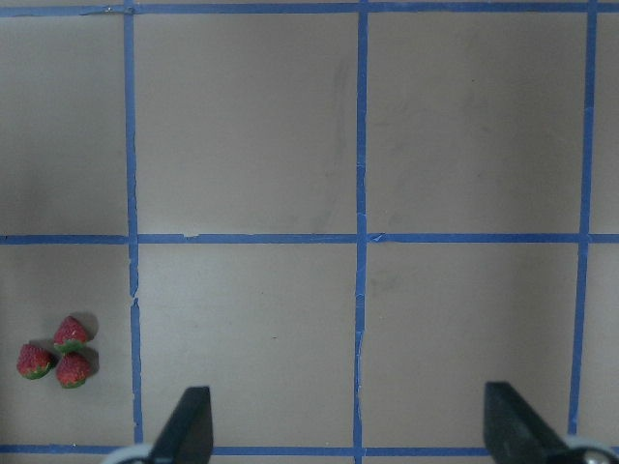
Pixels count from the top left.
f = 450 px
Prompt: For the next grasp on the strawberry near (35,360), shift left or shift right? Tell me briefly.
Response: The answer is left.

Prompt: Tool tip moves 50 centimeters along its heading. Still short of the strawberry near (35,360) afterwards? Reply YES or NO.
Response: NO.

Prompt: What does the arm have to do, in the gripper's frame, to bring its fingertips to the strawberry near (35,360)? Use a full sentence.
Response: Move the gripper 30.6 centimeters left, 10.8 centimeters down and 29.8 centimeters forward.

